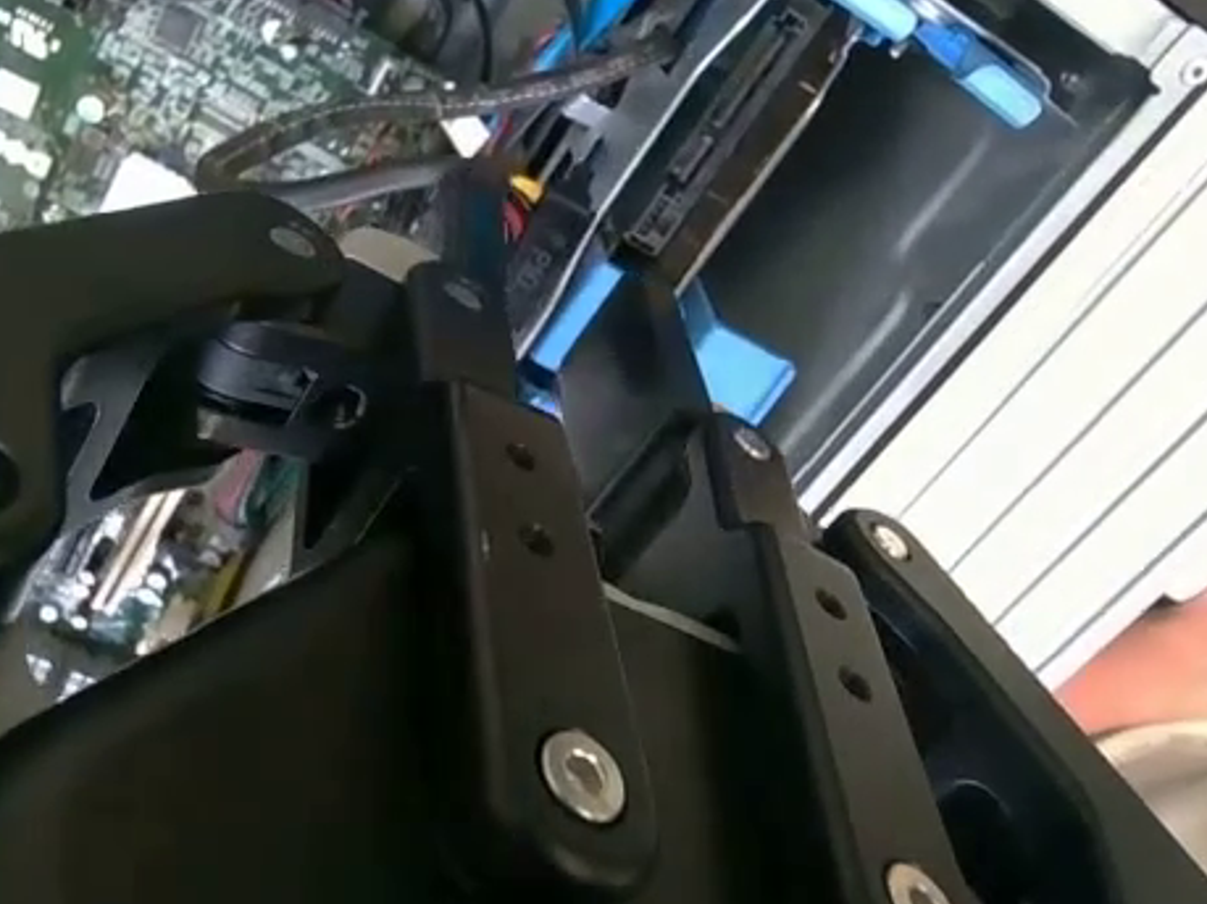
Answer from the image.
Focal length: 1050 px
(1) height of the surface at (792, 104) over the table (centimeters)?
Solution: 14.3 cm
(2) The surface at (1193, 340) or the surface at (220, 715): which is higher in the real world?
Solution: The surface at (220, 715)
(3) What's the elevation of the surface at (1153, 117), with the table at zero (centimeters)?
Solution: 16.2 cm
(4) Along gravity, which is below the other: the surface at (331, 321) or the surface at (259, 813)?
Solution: The surface at (331, 321)
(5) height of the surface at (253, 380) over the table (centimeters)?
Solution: 25.3 cm
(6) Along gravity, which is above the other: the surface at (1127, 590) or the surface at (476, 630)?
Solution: The surface at (476, 630)
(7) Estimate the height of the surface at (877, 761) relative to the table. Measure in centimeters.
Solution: 28.9 cm
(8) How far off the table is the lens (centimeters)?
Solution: 34.3 cm
